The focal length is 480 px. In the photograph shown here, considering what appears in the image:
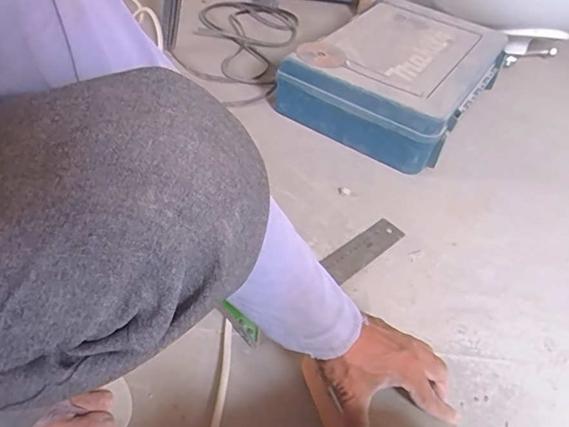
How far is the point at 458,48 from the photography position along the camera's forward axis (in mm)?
950

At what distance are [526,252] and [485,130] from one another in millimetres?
320

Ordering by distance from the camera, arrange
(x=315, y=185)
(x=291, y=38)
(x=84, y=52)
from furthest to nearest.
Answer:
(x=291, y=38) → (x=315, y=185) → (x=84, y=52)

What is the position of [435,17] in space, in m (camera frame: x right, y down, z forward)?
(0.315, -0.415, 1.030)

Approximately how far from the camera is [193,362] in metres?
0.53

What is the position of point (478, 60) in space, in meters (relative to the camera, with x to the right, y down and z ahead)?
(0.359, -0.287, 0.919)

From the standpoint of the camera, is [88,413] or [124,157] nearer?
[124,157]

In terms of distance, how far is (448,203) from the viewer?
0.78m

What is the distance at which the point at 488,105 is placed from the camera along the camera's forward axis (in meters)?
1.05

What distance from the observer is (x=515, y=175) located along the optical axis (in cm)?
86.2

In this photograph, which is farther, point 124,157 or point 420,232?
point 420,232

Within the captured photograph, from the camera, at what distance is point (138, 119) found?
0.18 metres

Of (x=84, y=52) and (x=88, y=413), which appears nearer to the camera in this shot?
(x=84, y=52)

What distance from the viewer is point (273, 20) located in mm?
1156

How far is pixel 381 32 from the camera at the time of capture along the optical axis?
94.9cm

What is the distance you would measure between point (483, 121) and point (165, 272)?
3.116 feet

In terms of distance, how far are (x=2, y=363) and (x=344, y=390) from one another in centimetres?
30.5

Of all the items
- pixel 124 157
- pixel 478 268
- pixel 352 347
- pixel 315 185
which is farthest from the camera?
pixel 315 185

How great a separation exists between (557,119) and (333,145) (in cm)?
51.9

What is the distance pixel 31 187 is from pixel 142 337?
0.249 ft

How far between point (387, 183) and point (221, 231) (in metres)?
0.65

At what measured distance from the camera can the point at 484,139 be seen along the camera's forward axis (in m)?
0.94

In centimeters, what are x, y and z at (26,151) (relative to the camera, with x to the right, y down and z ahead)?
(-10.5, -2.5, 18.4)
